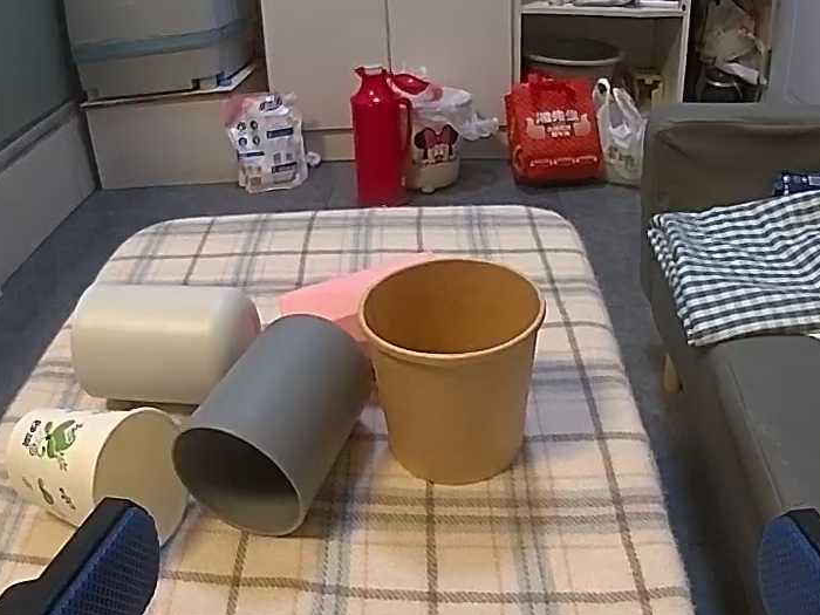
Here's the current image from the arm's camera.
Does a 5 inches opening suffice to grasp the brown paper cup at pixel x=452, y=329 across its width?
Yes.
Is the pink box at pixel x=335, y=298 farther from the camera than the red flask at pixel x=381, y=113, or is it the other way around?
The red flask.
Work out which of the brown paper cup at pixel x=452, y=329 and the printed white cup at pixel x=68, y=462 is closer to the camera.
The printed white cup.
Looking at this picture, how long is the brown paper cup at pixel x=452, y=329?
About 4.6 inches.
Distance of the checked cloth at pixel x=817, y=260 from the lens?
About 34.5 inches.
